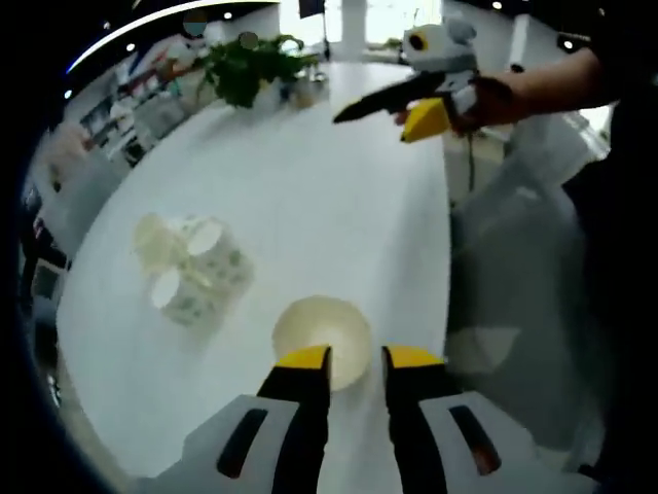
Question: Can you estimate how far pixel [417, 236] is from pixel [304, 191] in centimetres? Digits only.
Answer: 19.5

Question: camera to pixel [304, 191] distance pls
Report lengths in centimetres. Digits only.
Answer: 35.1

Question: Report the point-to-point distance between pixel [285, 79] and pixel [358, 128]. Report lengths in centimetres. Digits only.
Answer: 33.7

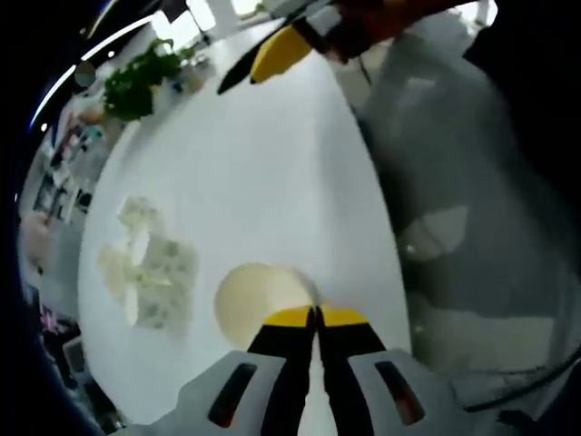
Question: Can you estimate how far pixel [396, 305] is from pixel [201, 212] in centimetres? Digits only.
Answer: 28.1

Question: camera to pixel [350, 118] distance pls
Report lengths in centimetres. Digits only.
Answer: 26.5

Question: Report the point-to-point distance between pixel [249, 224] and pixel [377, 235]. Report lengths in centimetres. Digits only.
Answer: 15.1

